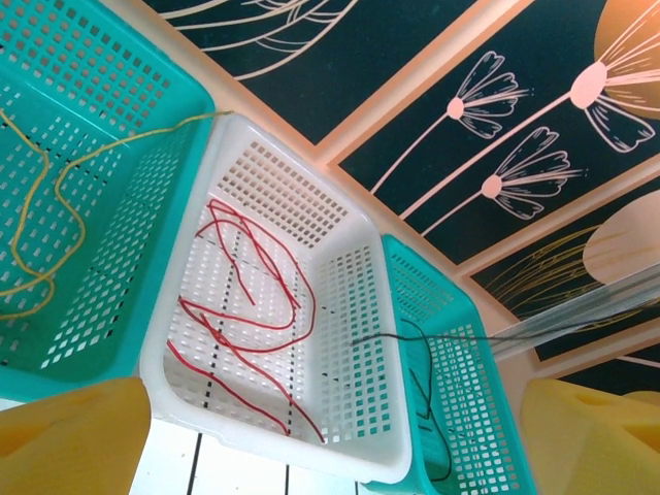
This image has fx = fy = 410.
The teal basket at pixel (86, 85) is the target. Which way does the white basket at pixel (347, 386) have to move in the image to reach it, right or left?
Left
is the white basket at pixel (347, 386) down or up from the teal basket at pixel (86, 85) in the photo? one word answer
Down
